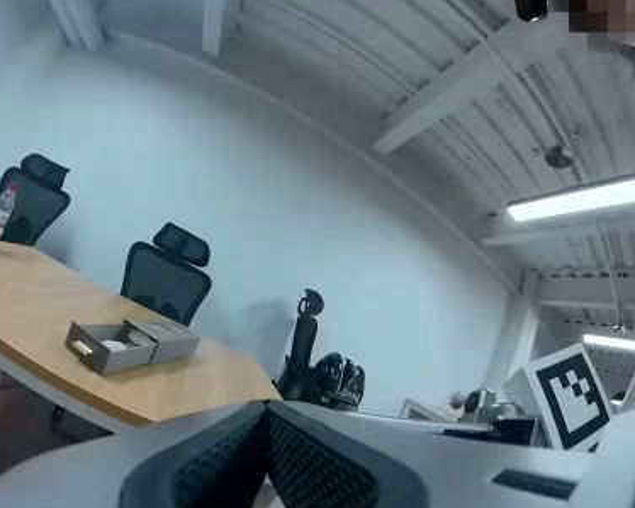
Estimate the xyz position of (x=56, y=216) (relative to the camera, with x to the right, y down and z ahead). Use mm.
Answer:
(-1513, -270, 1038)

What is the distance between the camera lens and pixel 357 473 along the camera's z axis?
57 millimetres

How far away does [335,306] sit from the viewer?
223.2cm

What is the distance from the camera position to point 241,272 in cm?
192.5

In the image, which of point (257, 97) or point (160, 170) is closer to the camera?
point (160, 170)

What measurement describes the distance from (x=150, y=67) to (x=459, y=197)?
3.416 meters

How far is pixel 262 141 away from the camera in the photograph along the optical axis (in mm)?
2095

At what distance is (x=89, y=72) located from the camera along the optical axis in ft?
4.830

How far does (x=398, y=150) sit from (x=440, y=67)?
3.045 ft

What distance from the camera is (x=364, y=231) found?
2427mm

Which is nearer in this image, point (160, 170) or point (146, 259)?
point (146, 259)

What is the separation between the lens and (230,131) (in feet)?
6.509

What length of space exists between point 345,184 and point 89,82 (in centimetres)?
251.1

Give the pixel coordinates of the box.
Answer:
(129, 340)

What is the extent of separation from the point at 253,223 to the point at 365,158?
123.8cm

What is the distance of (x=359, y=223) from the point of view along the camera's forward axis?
2.414 m

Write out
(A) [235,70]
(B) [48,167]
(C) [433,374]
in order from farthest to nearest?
(C) [433,374] > (A) [235,70] > (B) [48,167]

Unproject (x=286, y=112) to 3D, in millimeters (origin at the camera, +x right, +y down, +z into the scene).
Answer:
(-242, -1281, 2192)
